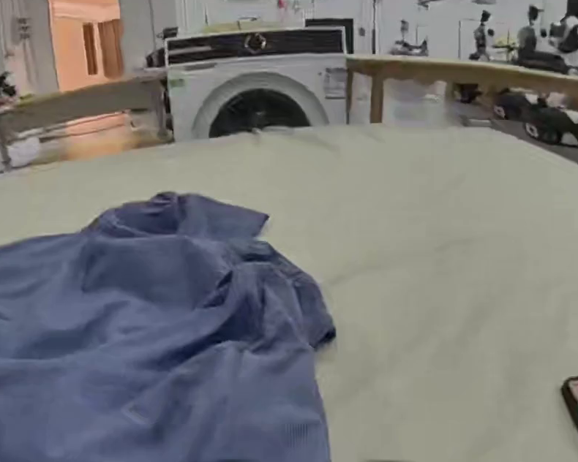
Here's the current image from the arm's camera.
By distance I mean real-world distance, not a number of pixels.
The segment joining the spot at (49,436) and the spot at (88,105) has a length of 1477 millimeters.
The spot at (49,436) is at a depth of 181 millimeters.
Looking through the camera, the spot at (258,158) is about 738 millimeters away.
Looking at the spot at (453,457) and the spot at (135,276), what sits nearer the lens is the spot at (453,457).
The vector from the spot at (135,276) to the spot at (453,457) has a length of 281 millimeters.
